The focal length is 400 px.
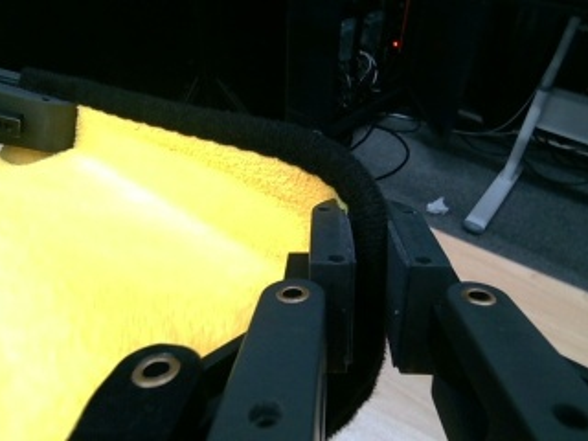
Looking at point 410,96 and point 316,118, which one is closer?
point 316,118

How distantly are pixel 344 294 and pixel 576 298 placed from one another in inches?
12.78

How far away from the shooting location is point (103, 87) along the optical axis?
17.4 cm

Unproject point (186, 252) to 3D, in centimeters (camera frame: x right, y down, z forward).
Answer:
(-3.5, 1.1, 13.4)

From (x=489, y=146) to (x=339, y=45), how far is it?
2.668ft

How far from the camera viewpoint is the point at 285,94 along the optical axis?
130.7 cm

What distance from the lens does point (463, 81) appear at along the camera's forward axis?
4.185 feet

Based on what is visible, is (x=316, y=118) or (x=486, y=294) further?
(x=316, y=118)

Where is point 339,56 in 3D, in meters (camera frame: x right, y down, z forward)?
(0.174, -0.624, 1.502)

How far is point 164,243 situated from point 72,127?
3.03 inches

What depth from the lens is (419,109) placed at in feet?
5.490

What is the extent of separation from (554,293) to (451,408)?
31.0 cm

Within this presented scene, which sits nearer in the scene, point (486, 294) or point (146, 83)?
point (486, 294)

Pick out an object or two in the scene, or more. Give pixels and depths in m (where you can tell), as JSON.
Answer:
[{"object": "yellow cloth", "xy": [79, 256]}, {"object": "black hem", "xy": [368, 228], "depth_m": 0.098}]

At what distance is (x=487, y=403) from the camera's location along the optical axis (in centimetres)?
5.3

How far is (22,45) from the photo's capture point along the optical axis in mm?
1045

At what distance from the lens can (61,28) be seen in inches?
42.83

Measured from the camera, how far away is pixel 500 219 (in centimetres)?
131.2
